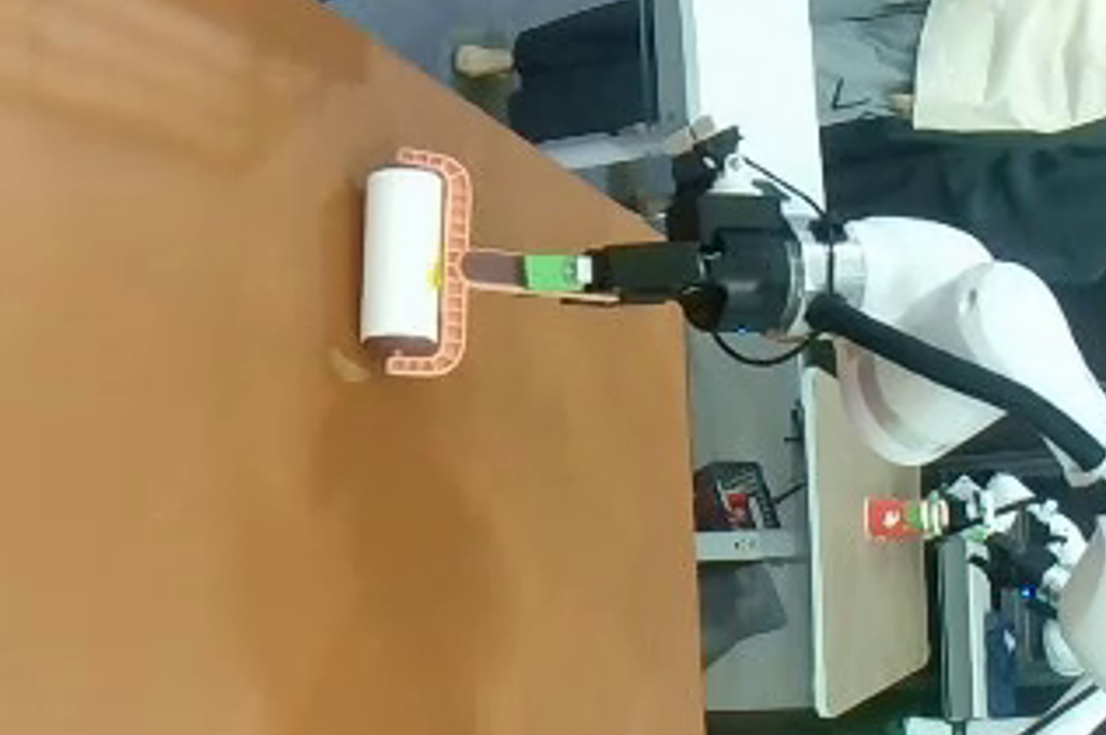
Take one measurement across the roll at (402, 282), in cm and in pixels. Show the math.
True size: about 10.9 cm
Edges: (402, 169), (402, 355)
Apparent size = 355 - 169 = 186 px
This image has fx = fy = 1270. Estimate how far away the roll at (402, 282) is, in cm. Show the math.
Distance from the camera = focal length * true size / apparent size = 1270 * 10.9 / 186 = 74.4 cm
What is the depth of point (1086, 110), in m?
2.288
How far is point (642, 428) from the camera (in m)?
1.150
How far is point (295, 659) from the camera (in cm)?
62.7
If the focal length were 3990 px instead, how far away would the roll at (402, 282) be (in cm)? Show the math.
Distance from the camera = focal length * true size / apparent size = 3990 * 10.9 / 186 = 233.8 cm
